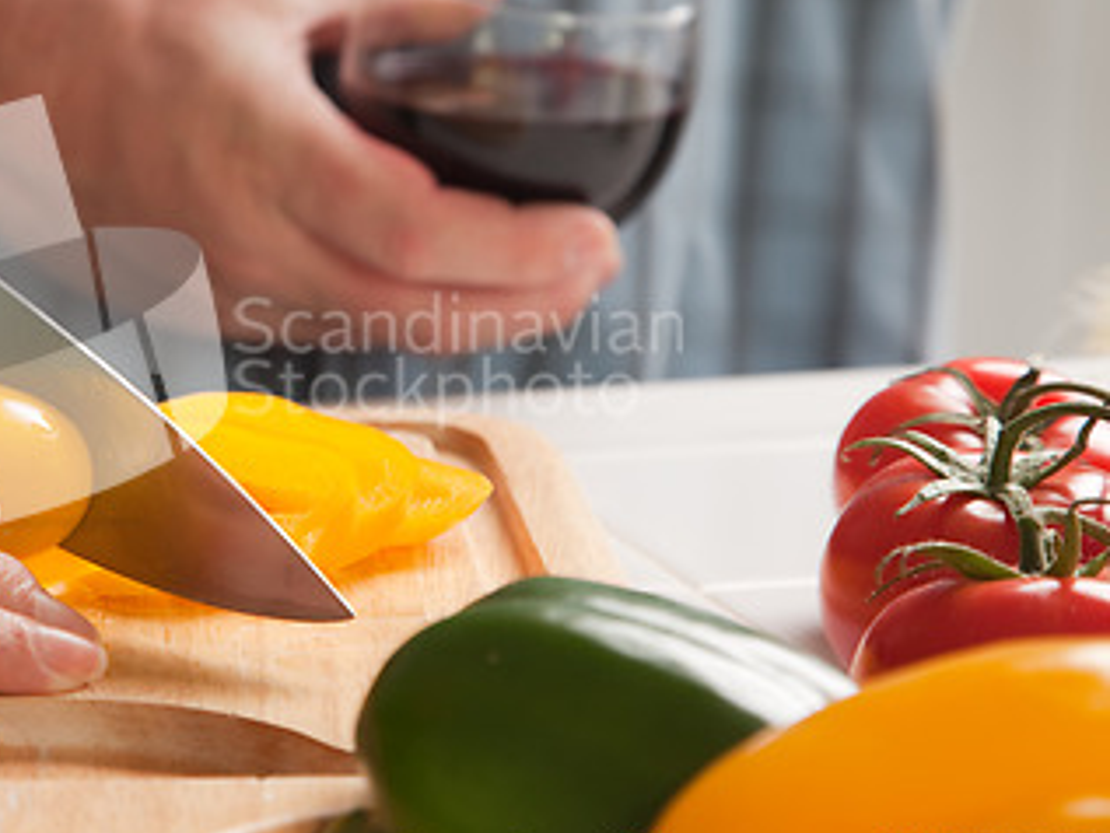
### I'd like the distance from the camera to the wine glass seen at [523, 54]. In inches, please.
31.3

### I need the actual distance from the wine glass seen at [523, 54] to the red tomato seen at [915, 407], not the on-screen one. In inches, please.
5.8

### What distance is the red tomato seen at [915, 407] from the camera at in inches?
27.7

